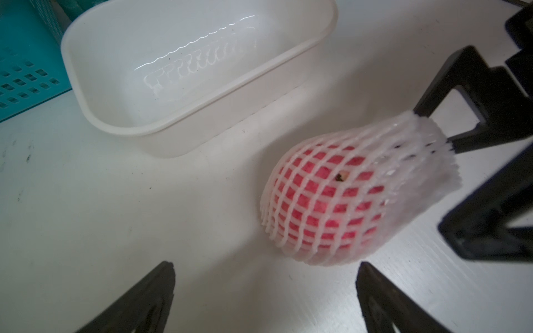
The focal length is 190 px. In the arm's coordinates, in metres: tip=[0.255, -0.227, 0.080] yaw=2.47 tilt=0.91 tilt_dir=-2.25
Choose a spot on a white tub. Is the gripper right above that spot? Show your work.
White tub: at (175, 67)
Where the gripper would land: (264, 266)
Gap right in the picture ≈ -0.113 m
Gap up in the picture ≈ 0.210 m
Picture right, in the arm's axes = (cos(yaw), sin(yaw)) = (cos(2.47), sin(2.47)) = (-0.783, 0.622)
Picture up, in the arm's axes = (-sin(yaw), cos(yaw)) = (-0.622, -0.783)
Move = gap right · picture right + gap up · picture up = -0.113 · (-0.783, 0.622) + 0.210 · (-0.622, -0.783) = (-0.042, -0.235) m
Goal = tip + move = (0.255, -0.227) + (-0.042, -0.235) = (0.213, -0.462) m
Length of the move = √((-0.042)² + (-0.235)²) = 0.239 m
Lined up (within 0.02 m)? 0.239 ≥ 0.02, so no
